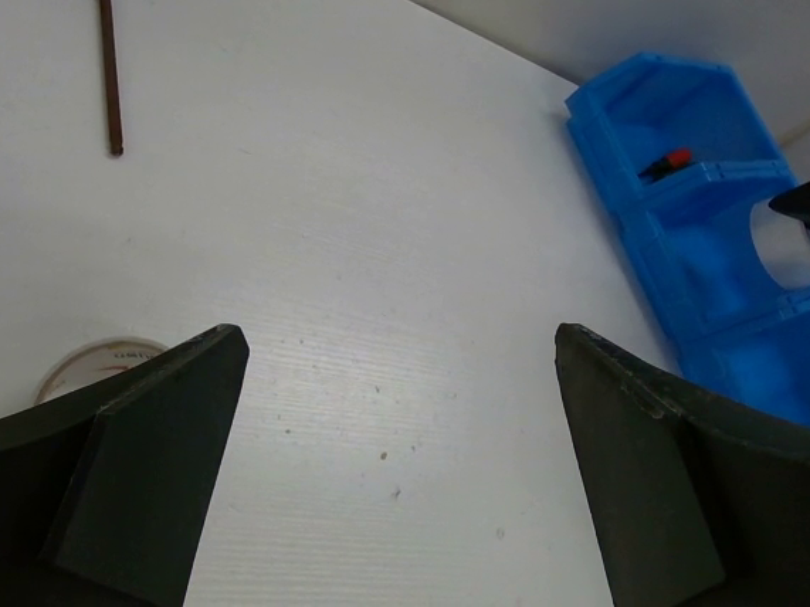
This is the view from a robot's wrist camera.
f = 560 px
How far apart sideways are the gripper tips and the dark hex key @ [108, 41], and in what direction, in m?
That's 0.220 metres left.
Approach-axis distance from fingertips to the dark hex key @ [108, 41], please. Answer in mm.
About 305 millimetres.
